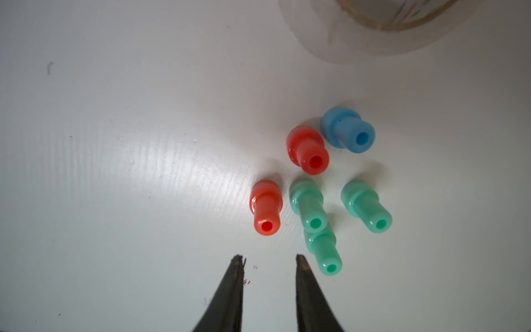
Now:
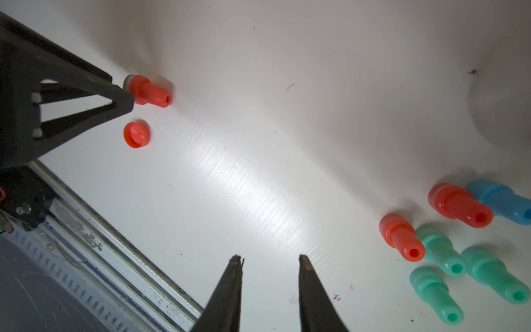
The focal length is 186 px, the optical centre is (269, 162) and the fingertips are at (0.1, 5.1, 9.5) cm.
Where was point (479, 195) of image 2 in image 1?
[326, 130]
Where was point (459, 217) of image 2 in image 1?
[301, 165]
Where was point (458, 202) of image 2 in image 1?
[300, 150]
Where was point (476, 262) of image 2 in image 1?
[351, 197]
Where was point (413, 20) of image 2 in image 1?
out of view
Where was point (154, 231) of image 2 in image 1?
out of view
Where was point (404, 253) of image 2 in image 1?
[257, 228]
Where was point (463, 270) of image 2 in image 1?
[322, 223]
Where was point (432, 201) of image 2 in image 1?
[287, 153]
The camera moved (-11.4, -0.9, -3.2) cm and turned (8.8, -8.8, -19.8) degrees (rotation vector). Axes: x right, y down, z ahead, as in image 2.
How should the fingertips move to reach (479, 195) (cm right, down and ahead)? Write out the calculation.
In image 1: (326, 130)
Lens distortion: small
Corrected for the turn = (326, 130) rotated by (-8.8, 8.8, 19.8) degrees = (361, 185)
Shift in x = 361 − 479 = -118 px
Pixels from centre = 361 − 269 = 92 px
Depth = (focal length × move right − pixels from centre × move ahead) / shift = (186 × (-11.4) − 92 × (-3.2)) / (-118) = (-2120.4 − (-294.4)) / (-118) = -1826 / (-118) = 15.5 cm
Right of the camera = (x − centre x) × depth / focal length = (479 − 269) × 15.5 / 186 = 17.5 cm
Down from the camera = (y − centre y) × depth / focal length = (195 − 162) × 15.5 / 186 = 2.8 cm
Offset = (right, down, depth) − fingertips = (17.5, 2.8, 15.5) − (0.1, 5.1, 9.5) = (17.4, -2.3, 6.0) cm
Between the fingers? no
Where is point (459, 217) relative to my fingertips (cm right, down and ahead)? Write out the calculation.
In image 1: (301, 165)
Lens distortion: small
Corrected for the turn = (301, 165) rotated by (-8.8, 8.8, 19.8) degrees = (324, 211)
Shift in x = 324 − 459 = -135 px
Pixels from centre = 324 − 269 = 55 px
Depth = (focal length × move right − pixels from centre × move ahead) / shift = (186 × (-11.4) − 55 × (-3.2)) / (-135) = (-2120.4 − (-176)) / (-135) = -1944.4 / (-135) = 14.4 cm
Right of the camera ≈ 14.7 cm
Down from the camera ≈ 4.0 cm
Offset = (right, down, depth) − fingertips = (14.7, 4.0, 14.4) − (0.1, 5.1, 9.5) = (14.6, -1.1, 4.9) cm
Between the fingers? no
